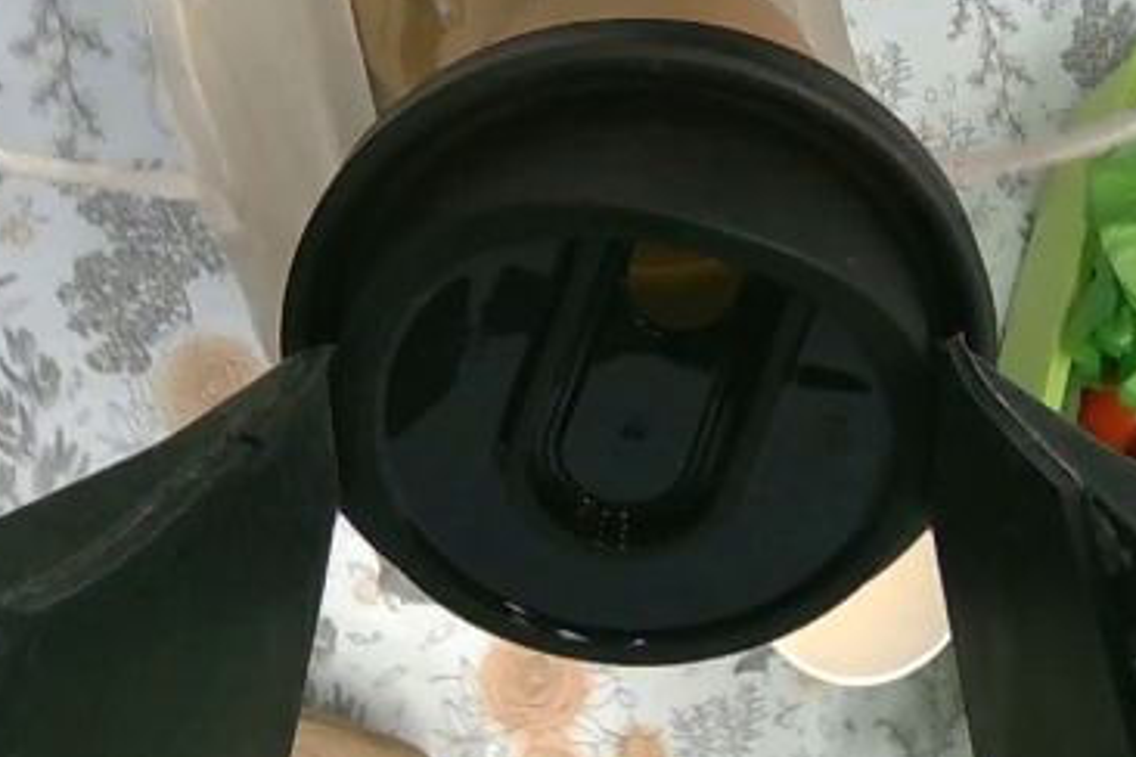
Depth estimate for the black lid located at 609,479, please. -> 150 millimeters
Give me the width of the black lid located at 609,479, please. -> 77 millimeters
